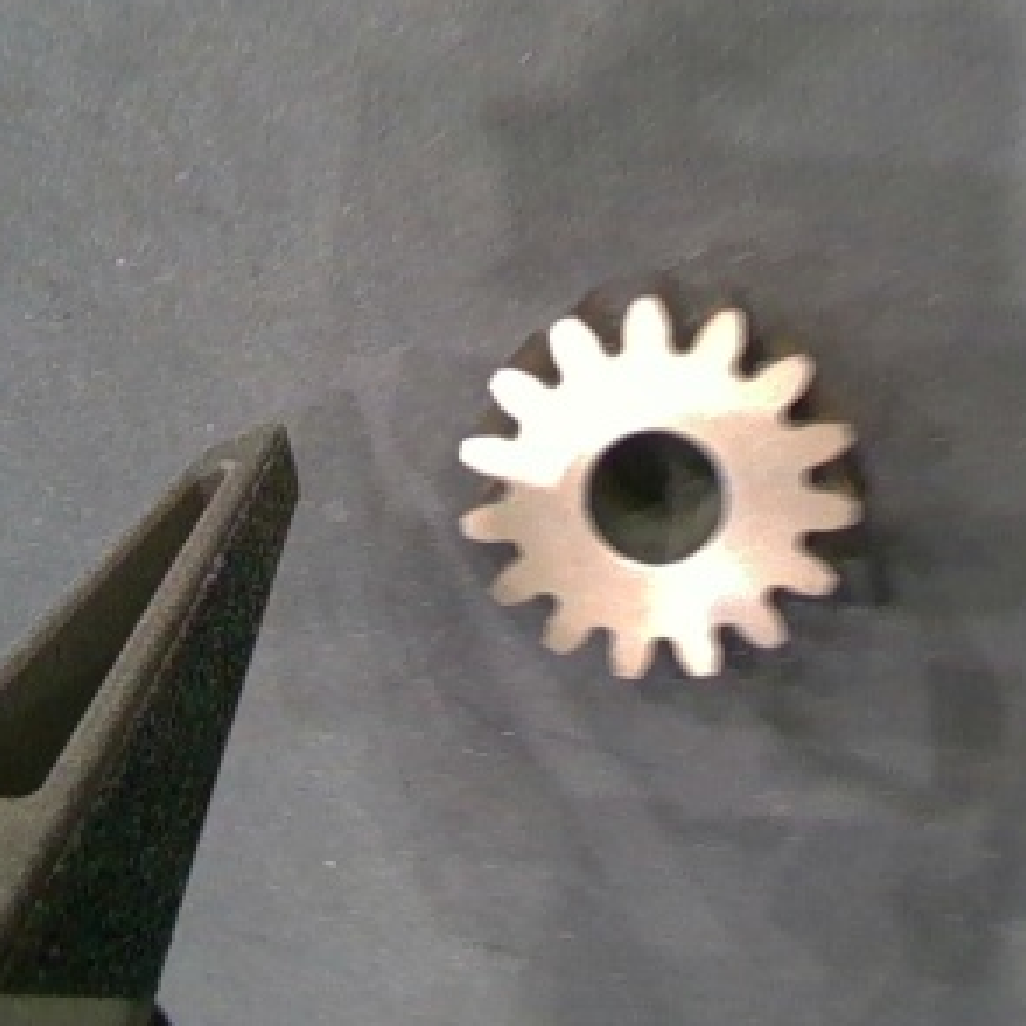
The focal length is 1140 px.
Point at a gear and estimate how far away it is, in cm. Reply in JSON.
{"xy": [653, 421], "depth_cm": 12.6}
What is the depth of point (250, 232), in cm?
13.9
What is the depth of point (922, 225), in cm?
13.3
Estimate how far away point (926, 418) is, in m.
0.141
